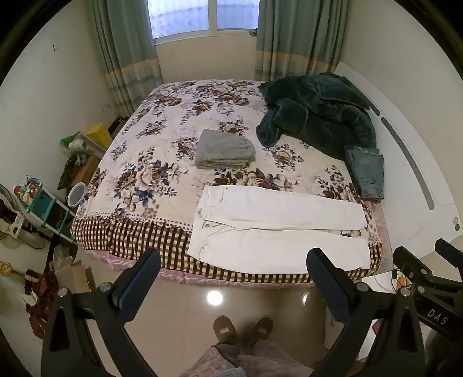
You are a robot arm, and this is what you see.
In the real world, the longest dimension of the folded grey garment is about 30.2 centimeters.
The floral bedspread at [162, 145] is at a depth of 100.2 centimeters.
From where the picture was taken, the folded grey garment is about 85.2 centimeters away.
